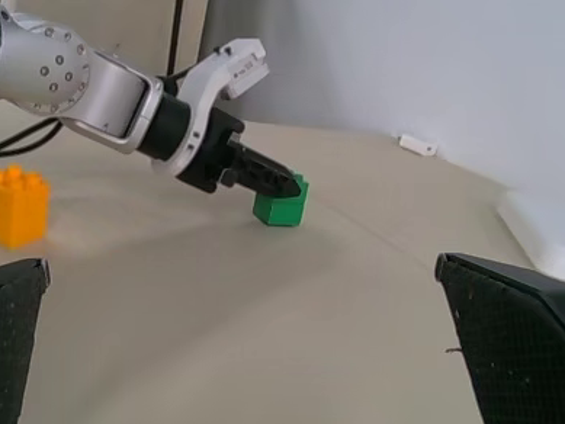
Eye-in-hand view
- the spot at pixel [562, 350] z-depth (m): 0.073
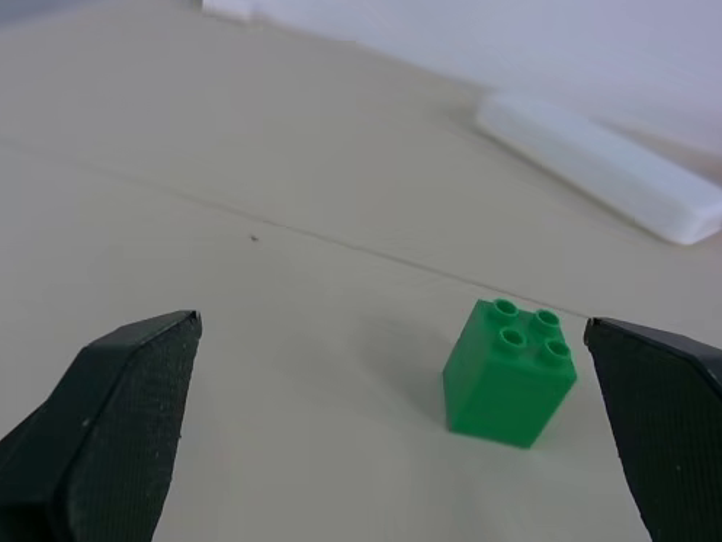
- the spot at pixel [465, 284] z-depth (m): 0.267
